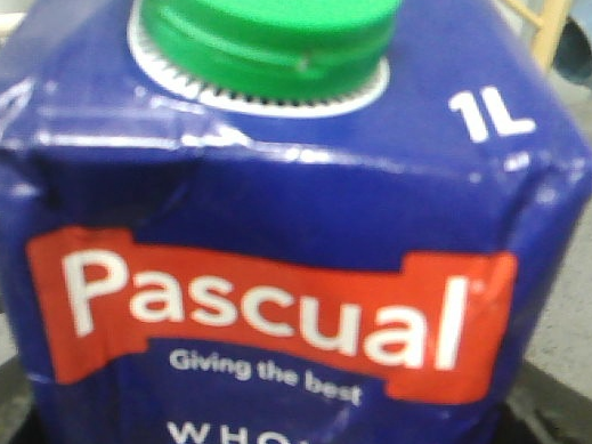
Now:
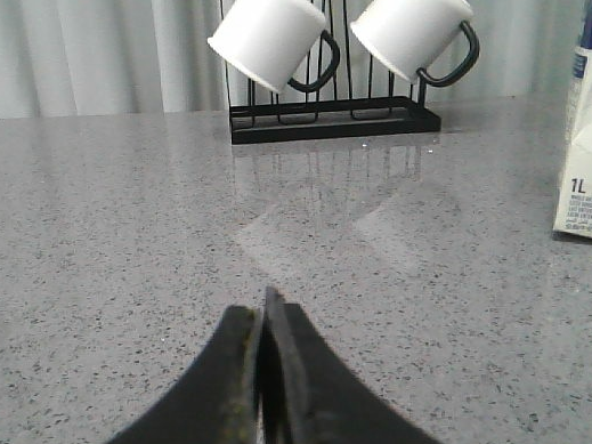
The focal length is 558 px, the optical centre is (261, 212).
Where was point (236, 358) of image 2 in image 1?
on the gripper
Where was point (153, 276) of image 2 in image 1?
out of view
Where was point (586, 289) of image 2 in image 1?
out of view
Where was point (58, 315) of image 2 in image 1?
out of view
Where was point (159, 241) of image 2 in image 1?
out of view
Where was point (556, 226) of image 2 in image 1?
out of view
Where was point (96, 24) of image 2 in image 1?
out of view
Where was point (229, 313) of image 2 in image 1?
on the gripper
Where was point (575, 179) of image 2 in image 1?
out of view
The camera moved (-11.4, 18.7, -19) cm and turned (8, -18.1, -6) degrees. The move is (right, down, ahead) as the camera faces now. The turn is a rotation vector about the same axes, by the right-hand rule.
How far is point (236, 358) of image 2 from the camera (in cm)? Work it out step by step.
Match in image 1: it moves with the camera, so can't triangulate
Estimated depth ≈ 9.3 cm
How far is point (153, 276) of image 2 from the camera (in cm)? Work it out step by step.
Match in image 1: out of view, so can't triangulate
Estimated depth ≈ 33.3 cm
